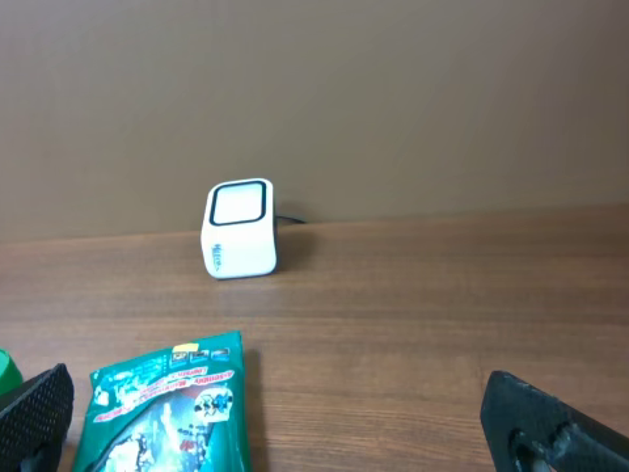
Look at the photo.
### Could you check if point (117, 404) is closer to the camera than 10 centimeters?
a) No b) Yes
a)

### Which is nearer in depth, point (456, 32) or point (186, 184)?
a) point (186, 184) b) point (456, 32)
b)

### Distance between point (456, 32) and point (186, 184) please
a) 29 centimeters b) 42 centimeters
b)

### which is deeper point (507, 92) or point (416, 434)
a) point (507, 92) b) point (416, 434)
a)

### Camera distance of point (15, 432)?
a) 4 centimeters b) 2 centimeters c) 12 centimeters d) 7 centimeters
d)

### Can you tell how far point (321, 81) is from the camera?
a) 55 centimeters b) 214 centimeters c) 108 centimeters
a)

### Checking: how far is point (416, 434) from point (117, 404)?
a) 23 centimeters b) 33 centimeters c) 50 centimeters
a)

